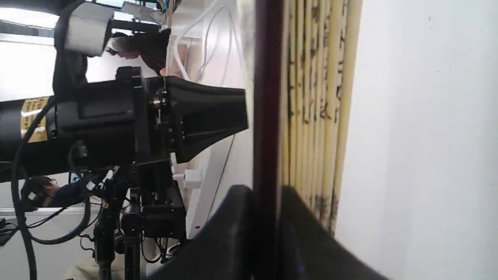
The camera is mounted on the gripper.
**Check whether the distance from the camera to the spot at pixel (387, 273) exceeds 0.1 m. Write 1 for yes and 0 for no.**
1

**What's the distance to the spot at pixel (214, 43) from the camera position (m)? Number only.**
0.842

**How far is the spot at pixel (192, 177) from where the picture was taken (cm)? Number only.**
79.8

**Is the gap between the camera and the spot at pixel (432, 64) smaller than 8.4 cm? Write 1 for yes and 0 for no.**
0

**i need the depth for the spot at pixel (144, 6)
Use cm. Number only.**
321.4

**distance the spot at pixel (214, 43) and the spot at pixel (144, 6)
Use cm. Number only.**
264.2

